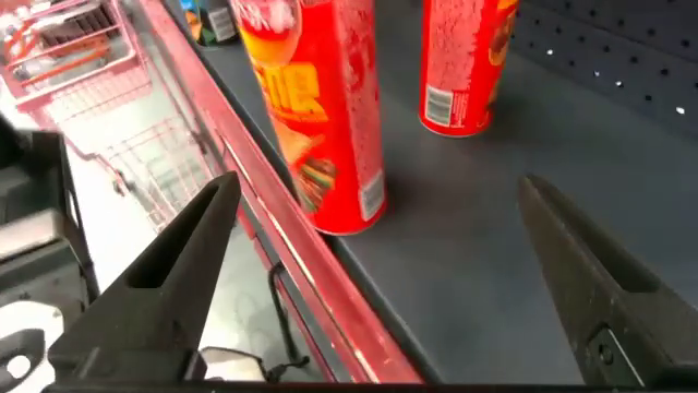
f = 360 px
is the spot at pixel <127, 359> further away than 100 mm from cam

No.

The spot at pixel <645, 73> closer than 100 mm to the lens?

No.

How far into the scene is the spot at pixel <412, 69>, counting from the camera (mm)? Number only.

392

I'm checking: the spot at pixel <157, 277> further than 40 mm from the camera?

Yes.

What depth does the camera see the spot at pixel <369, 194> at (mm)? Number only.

238

